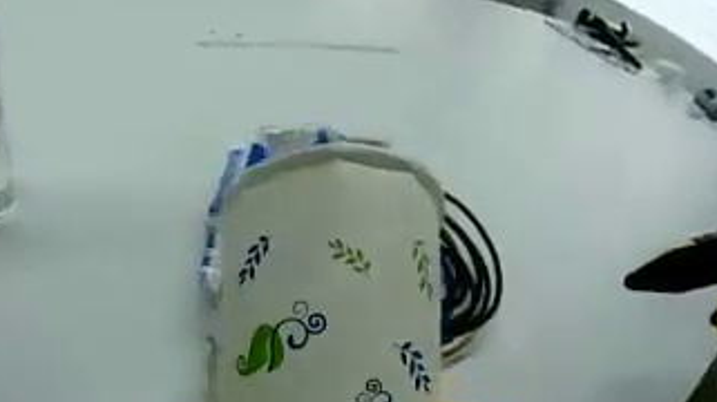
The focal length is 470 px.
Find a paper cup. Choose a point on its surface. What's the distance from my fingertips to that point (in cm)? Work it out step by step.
Where the fingertips would meet: at (317, 390), depth ~ 12.4 cm
Paper cup: at (327, 318), depth ~ 9.4 cm
Forward = object depth - fingertip depth = 9.4 - 12.4 = -3.0 cm
Right of the fingertips ~ 0.3 cm
Down from the fingertips ~ -2.8 cm
Straight-line distance = sqrt(forward**2 + right**2 + down**2) = sqrt((-3.0)**2 + 0.3**2 + (-2.8)**2) = 4.1 cm
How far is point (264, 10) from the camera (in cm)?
68.3
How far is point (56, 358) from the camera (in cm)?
19.4
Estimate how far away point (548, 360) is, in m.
0.264
